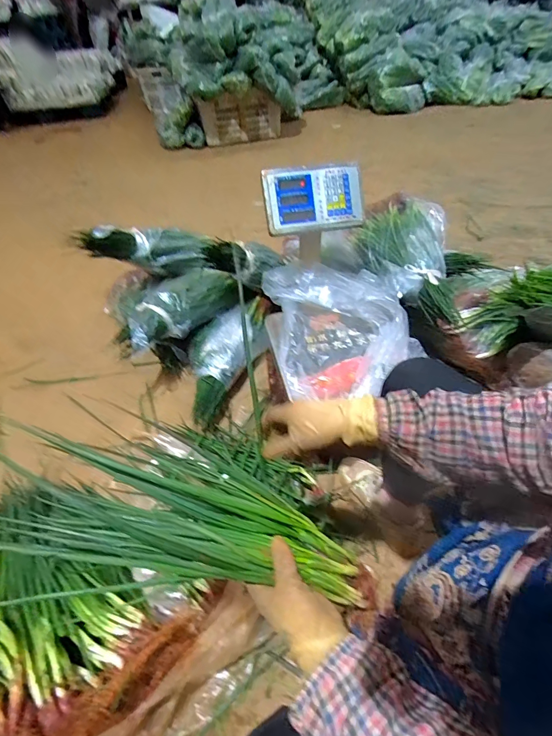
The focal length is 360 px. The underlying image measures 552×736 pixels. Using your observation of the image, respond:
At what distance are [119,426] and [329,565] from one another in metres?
0.786

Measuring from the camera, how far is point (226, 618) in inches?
24.25

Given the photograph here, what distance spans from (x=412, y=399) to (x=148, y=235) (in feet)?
3.518

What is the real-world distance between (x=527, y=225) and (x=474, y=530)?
1684 mm

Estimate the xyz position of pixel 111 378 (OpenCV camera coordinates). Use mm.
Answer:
(-510, 34, 1124)

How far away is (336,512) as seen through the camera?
82.4cm

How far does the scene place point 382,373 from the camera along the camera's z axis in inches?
26.96

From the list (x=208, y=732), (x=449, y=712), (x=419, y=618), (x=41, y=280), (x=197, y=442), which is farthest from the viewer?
(x=41, y=280)

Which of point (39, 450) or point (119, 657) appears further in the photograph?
point (39, 450)

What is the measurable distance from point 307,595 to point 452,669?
0.160 m

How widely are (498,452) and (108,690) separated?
576 mm

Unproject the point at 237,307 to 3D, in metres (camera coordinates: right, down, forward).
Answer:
(-0.124, -0.195, 1.165)

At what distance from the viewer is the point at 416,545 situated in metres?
0.732

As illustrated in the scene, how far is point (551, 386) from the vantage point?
344 millimetres

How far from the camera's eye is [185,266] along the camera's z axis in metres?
1.222

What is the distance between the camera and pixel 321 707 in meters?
0.288

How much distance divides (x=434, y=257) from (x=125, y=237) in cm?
92.2

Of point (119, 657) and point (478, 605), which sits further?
point (119, 657)

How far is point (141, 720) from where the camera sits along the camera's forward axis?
0.509 m

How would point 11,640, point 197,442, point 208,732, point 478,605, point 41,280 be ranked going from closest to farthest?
1. point 478,605
2. point 11,640
3. point 208,732
4. point 197,442
5. point 41,280

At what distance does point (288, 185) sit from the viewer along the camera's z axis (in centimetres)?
85.7

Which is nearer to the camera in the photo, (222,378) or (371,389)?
(371,389)

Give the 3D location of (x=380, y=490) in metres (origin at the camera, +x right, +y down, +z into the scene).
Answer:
(0.218, 0.255, 0.755)
